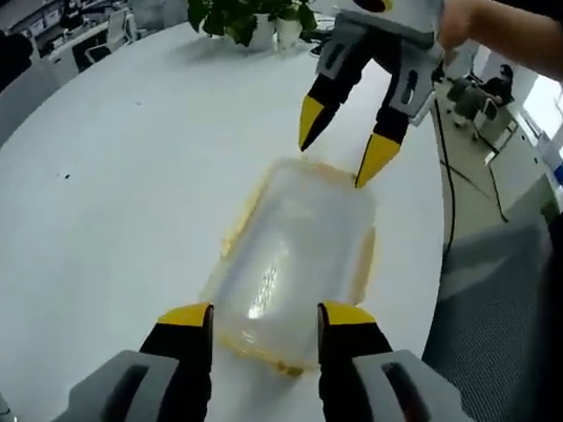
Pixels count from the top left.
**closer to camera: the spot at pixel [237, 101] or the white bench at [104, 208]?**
white bench at [104, 208]

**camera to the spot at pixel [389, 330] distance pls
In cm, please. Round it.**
20

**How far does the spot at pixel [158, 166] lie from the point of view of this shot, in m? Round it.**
0.28

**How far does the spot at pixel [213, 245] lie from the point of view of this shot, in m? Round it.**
0.23

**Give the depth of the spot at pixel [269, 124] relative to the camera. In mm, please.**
343

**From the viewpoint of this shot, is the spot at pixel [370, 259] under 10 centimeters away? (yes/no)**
no

